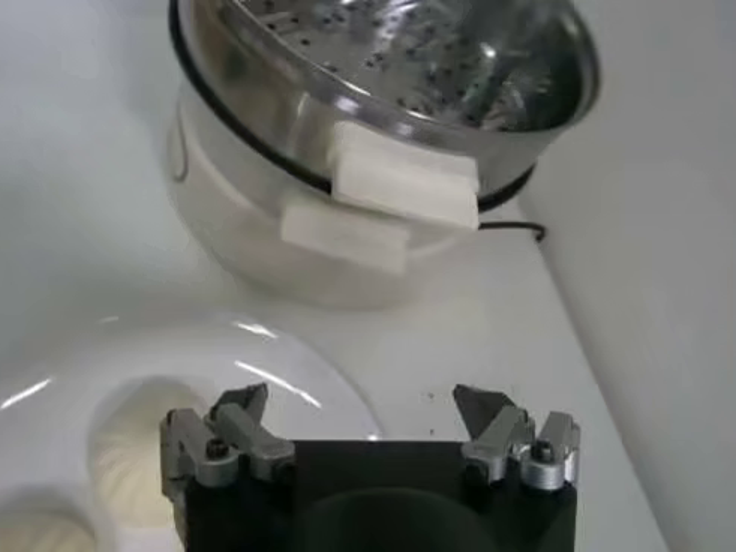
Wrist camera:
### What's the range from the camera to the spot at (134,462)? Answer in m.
Roughly 0.307 metres.

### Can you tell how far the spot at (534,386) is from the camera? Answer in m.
Roughly 0.450 metres.

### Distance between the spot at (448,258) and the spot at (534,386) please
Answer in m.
Roughly 0.141 metres.

